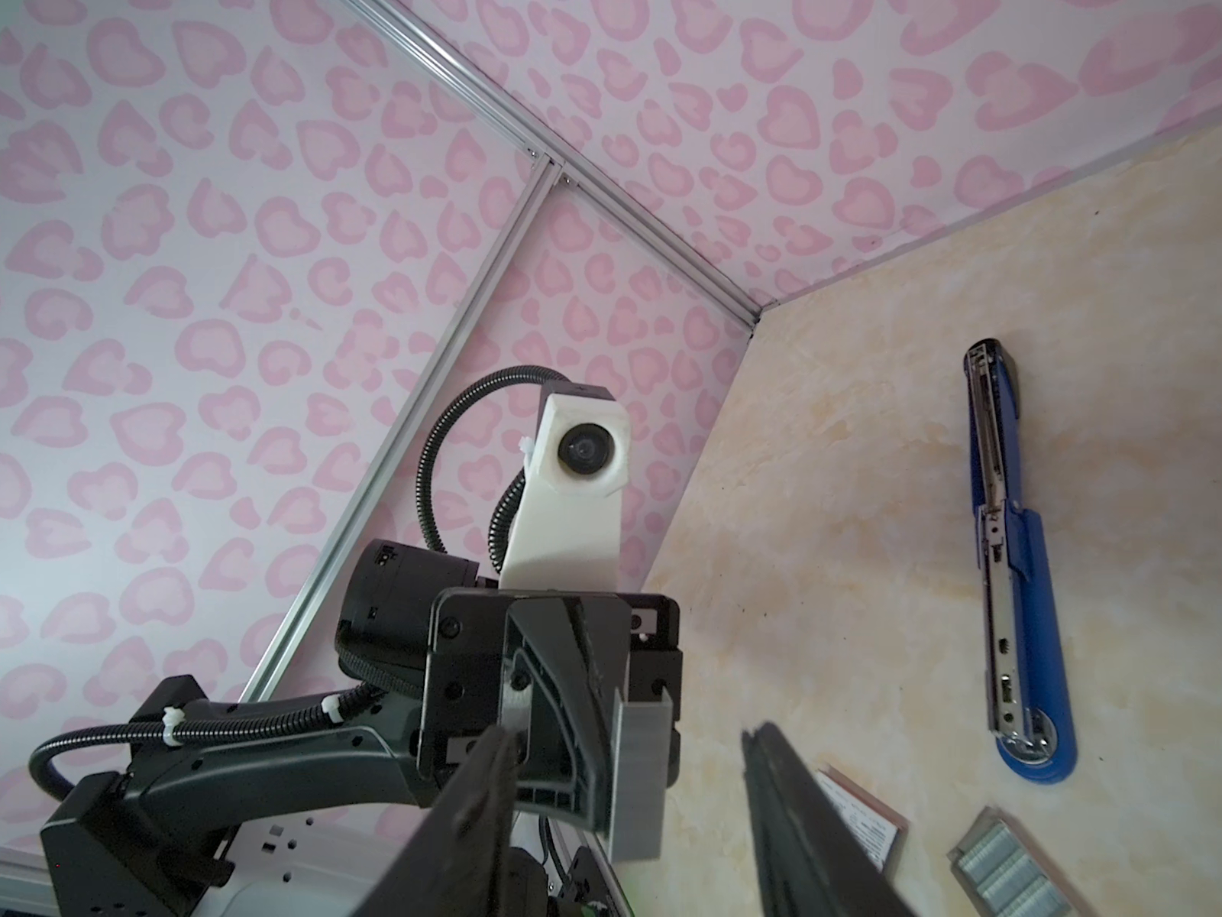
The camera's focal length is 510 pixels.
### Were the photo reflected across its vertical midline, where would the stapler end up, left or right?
left

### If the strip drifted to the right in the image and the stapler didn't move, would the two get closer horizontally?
yes

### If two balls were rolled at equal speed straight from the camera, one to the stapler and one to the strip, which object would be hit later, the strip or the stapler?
the stapler

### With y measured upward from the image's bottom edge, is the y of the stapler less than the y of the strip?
no

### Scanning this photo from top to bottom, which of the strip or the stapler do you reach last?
the strip

